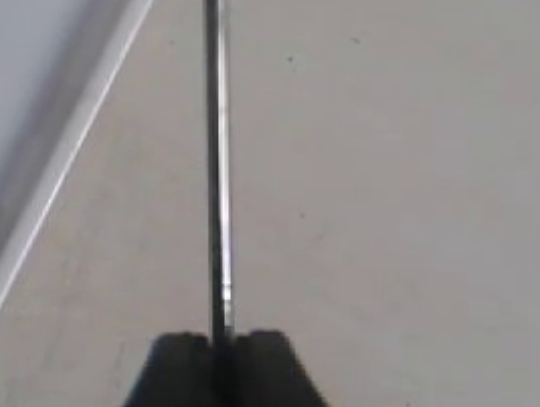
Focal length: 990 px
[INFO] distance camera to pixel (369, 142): 30.2cm
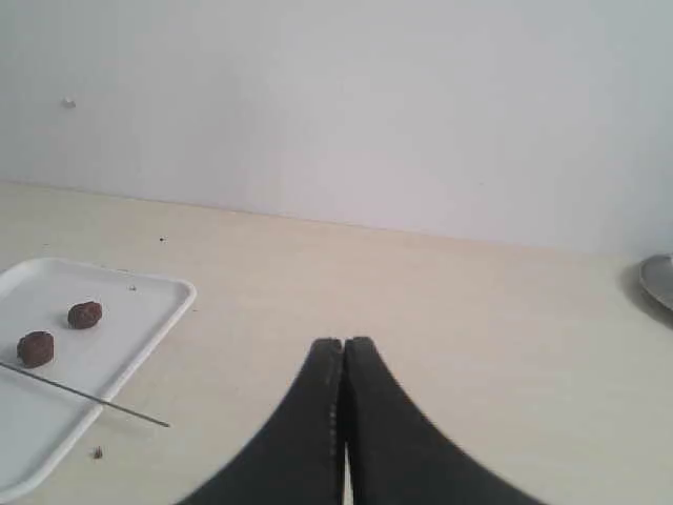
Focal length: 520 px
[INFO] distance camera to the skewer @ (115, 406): 37.5cm
